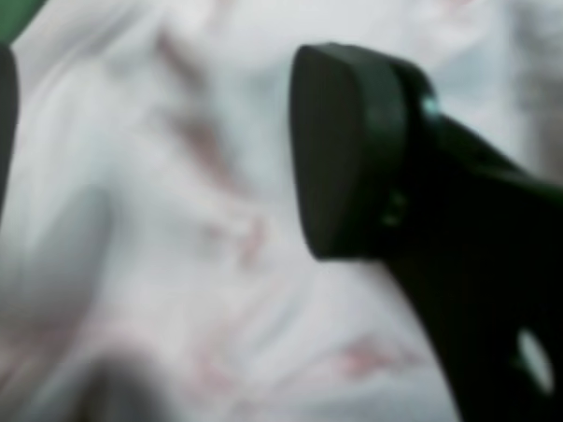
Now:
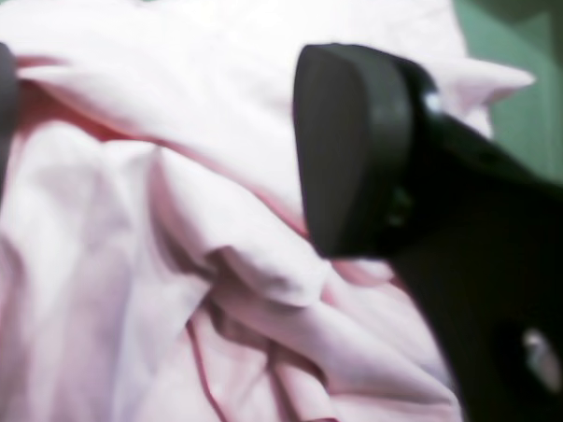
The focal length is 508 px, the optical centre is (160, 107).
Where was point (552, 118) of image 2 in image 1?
out of view
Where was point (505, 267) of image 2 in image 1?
on the gripper
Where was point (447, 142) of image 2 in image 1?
on the gripper
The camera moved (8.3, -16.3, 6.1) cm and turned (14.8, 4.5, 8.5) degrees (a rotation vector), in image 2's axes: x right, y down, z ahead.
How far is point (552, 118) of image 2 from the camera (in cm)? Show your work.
Match in image 1: out of view, so can't triangulate
Estimated depth ≈ 47.6 cm
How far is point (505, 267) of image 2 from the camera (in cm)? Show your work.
Match in image 1: it moves with the camera, so can't triangulate
Estimated depth ≈ 6.4 cm
